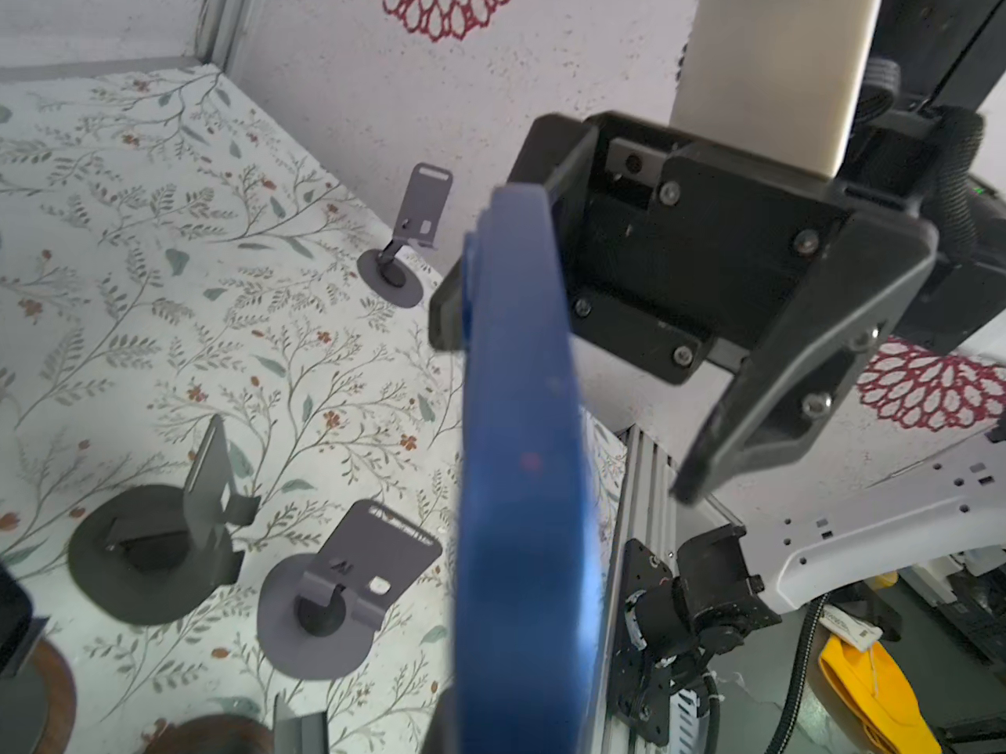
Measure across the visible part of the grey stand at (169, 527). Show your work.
Real size ~ 8.0 cm
Opposite edges: (138, 487), (217, 587)
Apparent size = sqrt((217 - 138)**2 + (587 - 487)**2) = 127 px
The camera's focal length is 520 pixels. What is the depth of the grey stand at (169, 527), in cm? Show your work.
Distance from the camera = focal length * real size / apparent size = 520 * 8.0 / 127 = 32.8 cm
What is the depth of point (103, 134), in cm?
48.4
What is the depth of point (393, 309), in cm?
59.7
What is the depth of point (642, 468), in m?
0.736
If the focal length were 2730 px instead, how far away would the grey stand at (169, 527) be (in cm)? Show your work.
Distance from the camera = focal length * real size / apparent size = 2730 * 8.0 / 127 = 172.0 cm
